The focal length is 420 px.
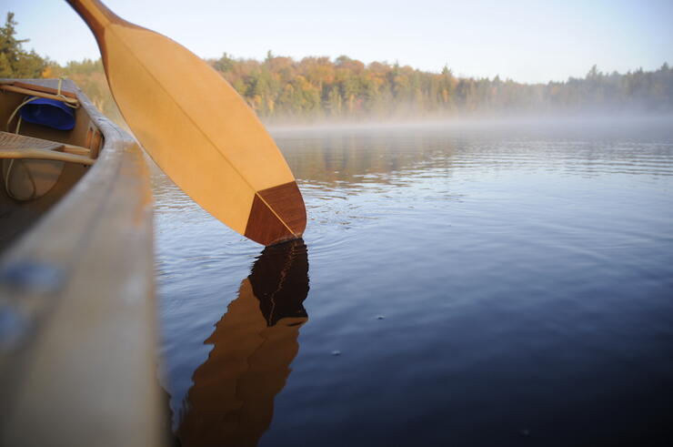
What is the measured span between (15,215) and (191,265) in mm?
1721

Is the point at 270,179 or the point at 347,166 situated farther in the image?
the point at 347,166

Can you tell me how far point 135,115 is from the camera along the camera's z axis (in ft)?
14.6

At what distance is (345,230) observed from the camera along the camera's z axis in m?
6.22

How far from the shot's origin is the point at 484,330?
3.11 meters

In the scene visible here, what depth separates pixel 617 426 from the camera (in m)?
2.09

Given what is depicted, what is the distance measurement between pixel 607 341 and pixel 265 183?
3763mm

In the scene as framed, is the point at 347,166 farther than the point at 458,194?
Yes

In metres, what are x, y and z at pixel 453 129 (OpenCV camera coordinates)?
(15.75, -12.63, 56.28)

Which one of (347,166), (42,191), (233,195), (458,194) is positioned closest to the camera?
(42,191)

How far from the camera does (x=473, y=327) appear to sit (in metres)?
3.17

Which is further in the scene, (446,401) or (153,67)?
(153,67)

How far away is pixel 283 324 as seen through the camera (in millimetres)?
3350

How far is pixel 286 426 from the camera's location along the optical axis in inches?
85.5

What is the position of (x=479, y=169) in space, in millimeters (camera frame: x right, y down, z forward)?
(4352, -1630, 12688)

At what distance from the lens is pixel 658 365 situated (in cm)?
258

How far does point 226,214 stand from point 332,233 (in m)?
1.72

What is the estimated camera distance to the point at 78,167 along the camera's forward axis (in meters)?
3.84

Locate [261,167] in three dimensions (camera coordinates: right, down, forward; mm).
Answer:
(-913, -675, 5082)

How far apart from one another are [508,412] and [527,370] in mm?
467

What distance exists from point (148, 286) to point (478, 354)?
107 inches

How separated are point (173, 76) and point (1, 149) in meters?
2.39

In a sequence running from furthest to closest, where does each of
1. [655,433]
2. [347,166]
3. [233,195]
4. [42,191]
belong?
[347,166] > [233,195] > [42,191] > [655,433]
